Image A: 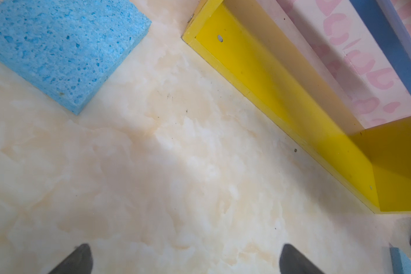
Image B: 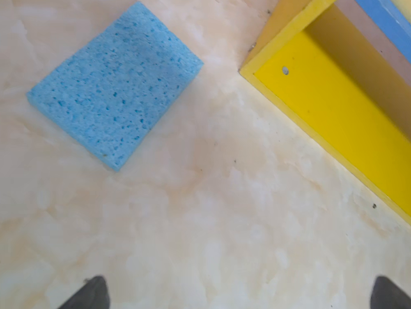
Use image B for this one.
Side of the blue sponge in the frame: left.
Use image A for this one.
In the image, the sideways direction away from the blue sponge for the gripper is right.
